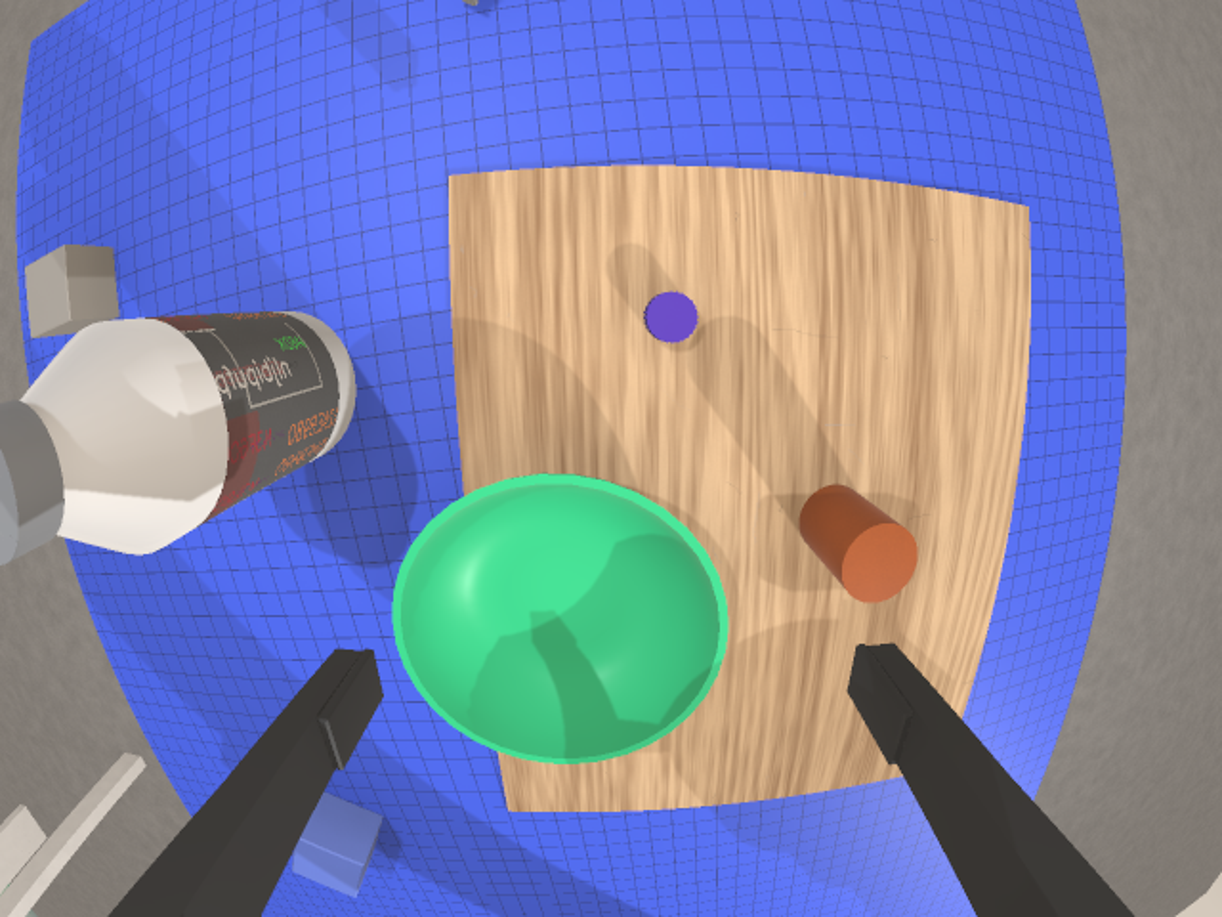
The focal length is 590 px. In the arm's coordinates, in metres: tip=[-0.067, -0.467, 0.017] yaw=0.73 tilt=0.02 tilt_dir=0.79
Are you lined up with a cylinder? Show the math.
Cylinder: at (858, 543)
Going straight down, the gripper lands at: (608, 520)
Gap right in the picture ≈ 0.076 m
Gap up in the picture ≈ 0.003 m
Picture right, in the arm's axes = (cos(yaw), sin(yaw)) = (cos(0.73), sin(0.73)) = (0.745, 0.667)
Picture up, in the arm's axes = (-sin(yaw), cos(yaw)) = (-0.667, 0.745)
Move = gap right × picture right + gap up × picture up = 0.076 × (0.745, 0.667) + 0.003 × (-0.667, 0.745) = (0.055, 0.053) m
Target = tip + move = (-0.067, -0.467) + (0.055, 0.053) = (-0.012, -0.414) m
Distance to move = √(0.055² + 0.053²) = 0.076 m
Lined up (within 0.02 m)? 0.076 ≥ 0.02, so no
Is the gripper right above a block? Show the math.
Block: at (71, 289)
Going straight down, the gripper lands at: (608, 520)
Gap right in the picture ≈ -0.212 m
Gap up in the picture ≈ 0.099 m
Picture right, in the arm's axes = (cos(yaw), sin(yaw)) = (cos(0.73), sin(0.73)) = (0.745, 0.667)
Picture up, in the arm's axes = (-sin(yaw), cos(yaw)) = (-0.667, 0.745)
Move = gap right × picture right + gap up × picture up = -0.212 × (0.745, 0.667) + 0.099 × (-0.667, 0.745) = (-0.224, -0.068) m
Target = tip + move = (-0.067, -0.467) + (-0.224, -0.068) = (-0.291, -0.535) m
Distance to move = √((-0.224)² + (-0.068)²) = 0.234 m
Lined up (within 0.02 m)? 0.234 ≥ 0.02, so no
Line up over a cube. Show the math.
Cube: at (337, 845)
Going straight down, the gripper lands at: (608, 520)
Gap right in the picture ≈ -0.133 m
Gap up in the picture ≈ -0.162 m
Picture right, in the arm's axes = (cos(yaw), sin(yaw)) = (cos(0.73), sin(0.73)) = (0.745, 0.667)
Picture up, in the arm's axes = (-sin(yaw), cos(yaw)) = (-0.667, 0.745)
Move = gap right × picture right + gap up × picture up = -0.133 × (0.745, 0.667) + (-0.162) × (-0.667, 0.745) = (0.009, -0.209) m
Target = tip + move = (-0.067, -0.467) + (0.009, -0.209) = (-0.058, -0.676) m
Distance to move = √(0.009² + (-0.209)²) = 0.209 m
Lined up before the move (within 0.02 m)? 0.209 ≥ 0.02, so no
